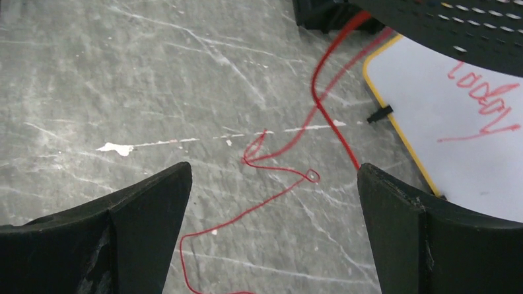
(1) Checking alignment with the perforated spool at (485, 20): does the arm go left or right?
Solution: Should be right.
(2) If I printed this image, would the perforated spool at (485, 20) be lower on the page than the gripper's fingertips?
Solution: No.
